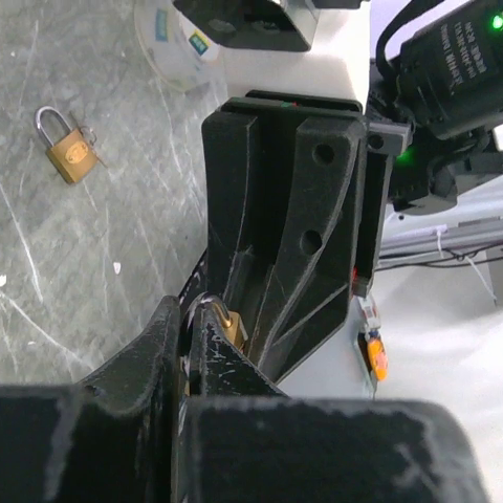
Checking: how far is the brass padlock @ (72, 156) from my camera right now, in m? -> 0.353 m.
